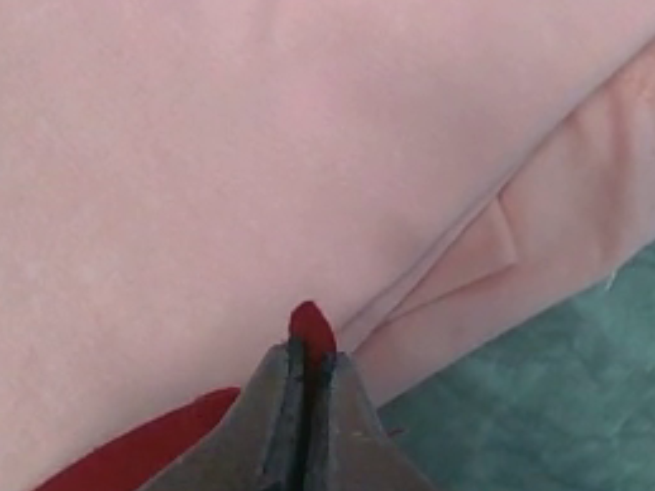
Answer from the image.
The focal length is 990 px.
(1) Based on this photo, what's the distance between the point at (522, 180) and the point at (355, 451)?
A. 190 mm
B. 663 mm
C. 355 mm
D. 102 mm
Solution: D
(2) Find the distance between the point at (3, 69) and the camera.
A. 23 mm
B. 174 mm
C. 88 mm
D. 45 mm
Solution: B
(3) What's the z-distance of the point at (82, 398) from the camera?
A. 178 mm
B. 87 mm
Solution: A
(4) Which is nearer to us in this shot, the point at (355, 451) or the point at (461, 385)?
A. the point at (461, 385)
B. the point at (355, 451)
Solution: B
